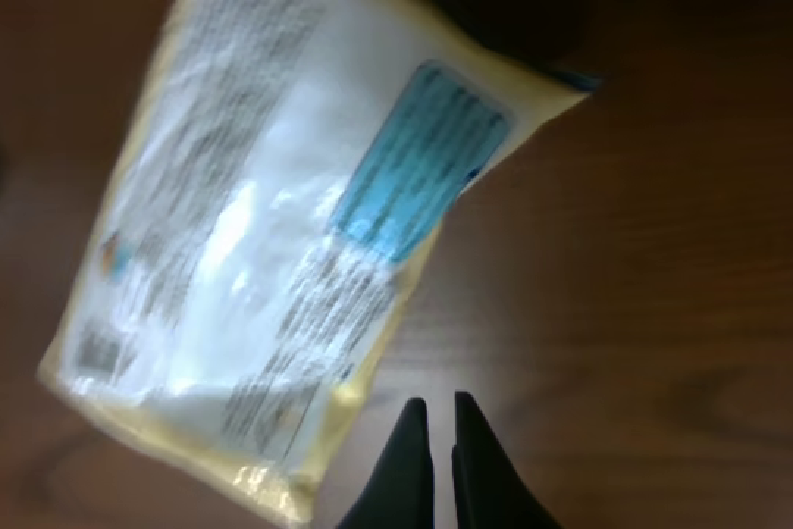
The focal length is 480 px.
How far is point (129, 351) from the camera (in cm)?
20.5
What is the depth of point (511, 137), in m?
0.185
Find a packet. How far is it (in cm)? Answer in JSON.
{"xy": [332, 110], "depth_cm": 17.5}
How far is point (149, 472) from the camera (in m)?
0.238
